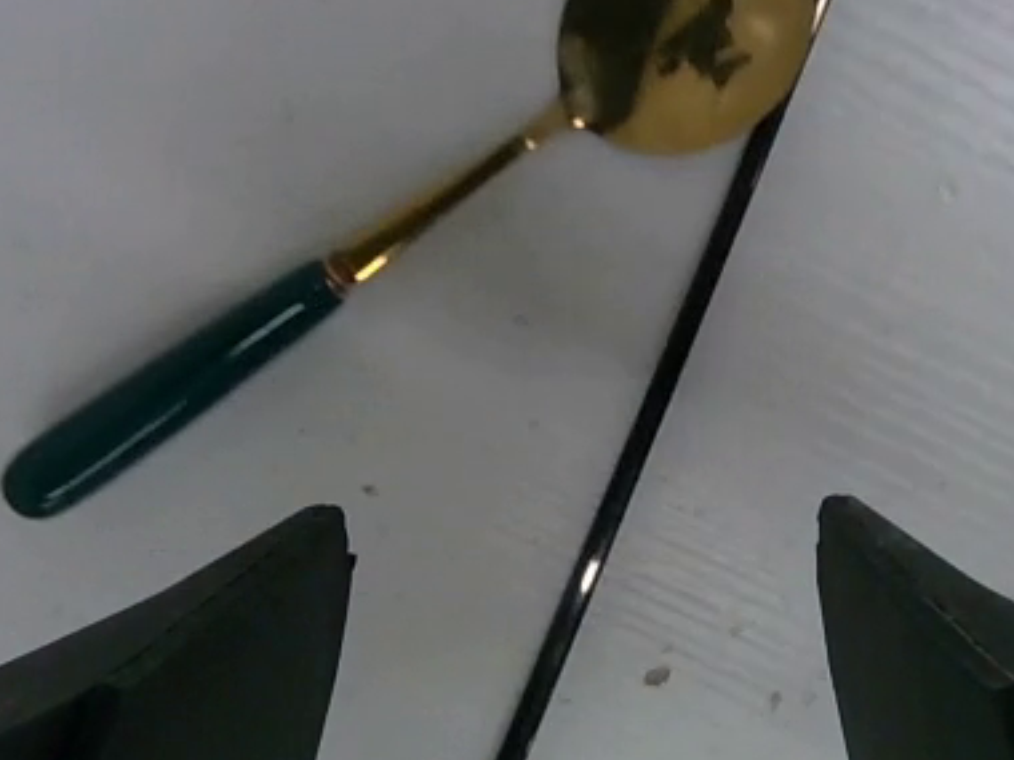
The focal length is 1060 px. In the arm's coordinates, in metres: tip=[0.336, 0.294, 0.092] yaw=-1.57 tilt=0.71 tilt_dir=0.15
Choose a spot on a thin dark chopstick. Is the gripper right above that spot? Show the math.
Thin dark chopstick: pixel (623, 484)
Going straight down, the gripper lands at: (634, 429)
Offset right in the picture ≈ -0.003 m
Offset up in the picture ≈ -0.011 m
Picture right, in the arm's axes = (cos(yaw), sin(yaw)) = (cos(-1.57), sin(-1.57)) = (0.001, -1.000)
Picture up, in the arm's axes = (-sin(yaw), cos(yaw)) = (1.000, 0.001)
Move = offset right × picture right + offset up × picture up = -0.003 × (0.001, -1.000) + (-0.011) × (1.000, 0.001) = (-0.011, 0.003) m
Target = tip + move = (0.336, 0.294) + (-0.011, 0.003) = (0.325, 0.297) m
Length of the move = √((-0.011)² + 0.003²) = 0.011 m
Lined up (within 0.02 m)? 0.011 < 0.02, so yes
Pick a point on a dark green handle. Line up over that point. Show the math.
Dark green handle: pixel (172, 390)
Going straight down, the gripper lands at: (634, 429)
Offset right in the picture ≈ -0.091 m
Offset up in the picture ≈ 0.009 m
Picture right, in the arm's axes = (cos(yaw), sin(yaw)) = (cos(-1.57), sin(-1.57)) = (0.001, -1.000)
Picture up, in the arm's axes = (-sin(yaw), cos(yaw)) = (1.000, 0.001)
Move = offset right × picture right + offset up × picture up = -0.091 × (0.001, -1.000) + 0.009 × (1.000, 0.001) = (0.009, 0.091) m
Target = tip + move = (0.336, 0.294) + (0.009, 0.091) = (0.345, 0.385) m
Length of the move = √(0.009² + 0.091²) = 0.091 m
Lined up to begin with (within 0.02 m)? 0.091 ≥ 0.02, so no
